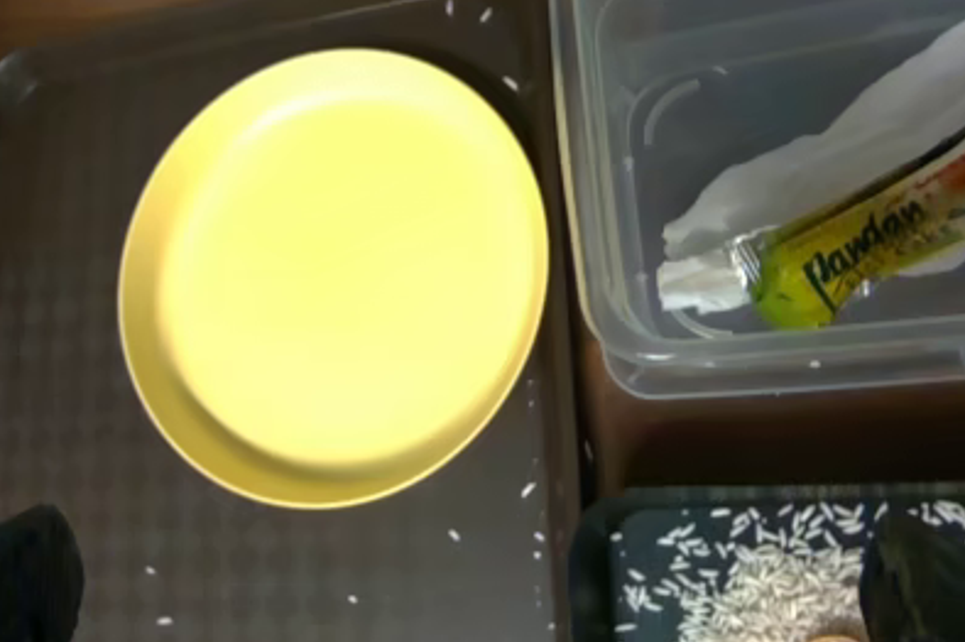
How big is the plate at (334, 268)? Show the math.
True size ≈ 18.6 cm
Edges: (230, 485), (438, 69)
Apparent size = √((438 − 230)² + (485 − 69)²) = 465 px
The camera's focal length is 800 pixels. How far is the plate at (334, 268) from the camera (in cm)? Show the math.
Depth = focal length × true size / apparent size = 800 × 18.6 / 465 = 32.0 cm
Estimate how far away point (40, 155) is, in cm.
39.1
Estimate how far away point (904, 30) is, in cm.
28.7
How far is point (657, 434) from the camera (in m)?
0.29
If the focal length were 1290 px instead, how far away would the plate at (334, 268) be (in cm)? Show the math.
Depth = focal length × true size / apparent size = 1290 × 18.6 / 465 = 51.6 cm
